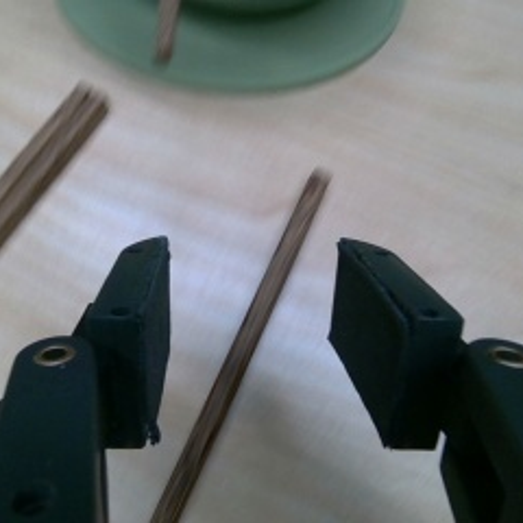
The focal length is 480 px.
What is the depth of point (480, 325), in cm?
14.6
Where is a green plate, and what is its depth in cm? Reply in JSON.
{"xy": [299, 49], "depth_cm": 19.1}
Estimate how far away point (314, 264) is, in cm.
15.3
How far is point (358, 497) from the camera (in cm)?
12.3
